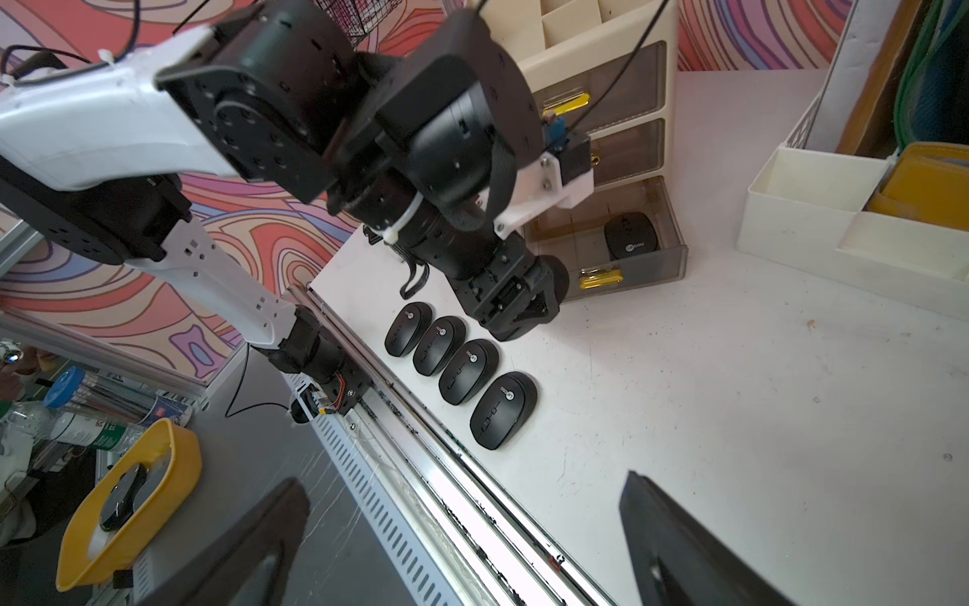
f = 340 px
Input: What is the Euclidean distance from the gripper fingertips to the bottom drawer at (647, 268)? Measure in mm. Number only.
Output: 396
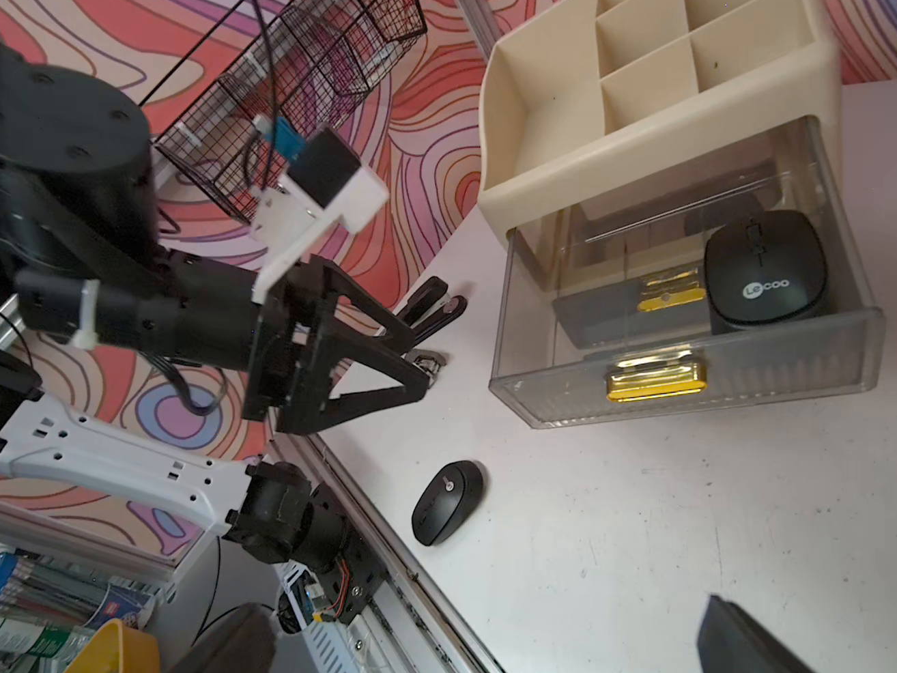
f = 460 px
Input: What is the Euclidean distance from the gripper fingertips to the mouse at (452, 497)? Measure in mm. Number only.
Output: 409
